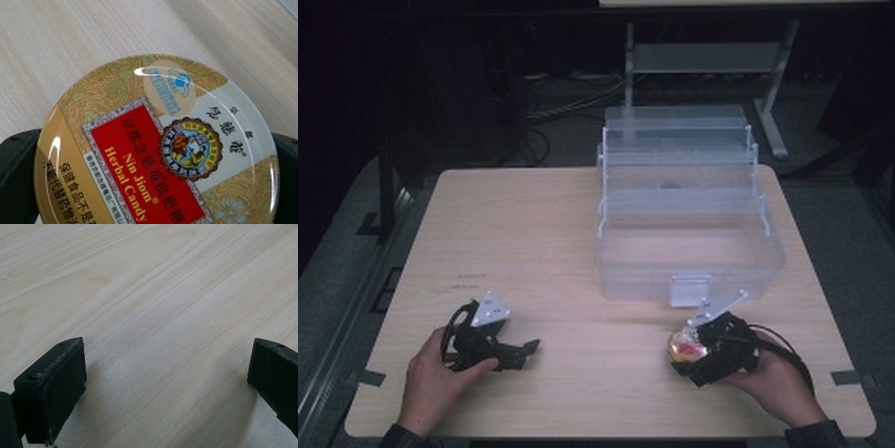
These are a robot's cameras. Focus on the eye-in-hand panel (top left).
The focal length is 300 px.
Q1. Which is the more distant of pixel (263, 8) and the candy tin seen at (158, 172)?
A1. pixel (263, 8)

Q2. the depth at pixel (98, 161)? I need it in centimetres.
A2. 7.7

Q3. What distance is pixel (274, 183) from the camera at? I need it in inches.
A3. 3.1

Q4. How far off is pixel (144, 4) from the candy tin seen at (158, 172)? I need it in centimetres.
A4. 10.7

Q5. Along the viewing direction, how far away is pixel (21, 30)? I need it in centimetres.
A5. 14.8

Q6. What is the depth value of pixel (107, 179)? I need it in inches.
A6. 3.0

